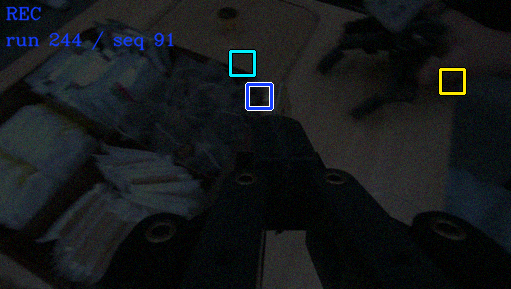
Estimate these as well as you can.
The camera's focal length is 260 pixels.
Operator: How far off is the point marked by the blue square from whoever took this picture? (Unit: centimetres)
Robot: 28.2
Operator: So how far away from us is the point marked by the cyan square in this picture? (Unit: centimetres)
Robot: 39.2
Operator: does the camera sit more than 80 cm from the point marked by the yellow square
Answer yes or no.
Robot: no
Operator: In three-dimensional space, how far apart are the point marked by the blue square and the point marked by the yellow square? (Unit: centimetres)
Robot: 30.8
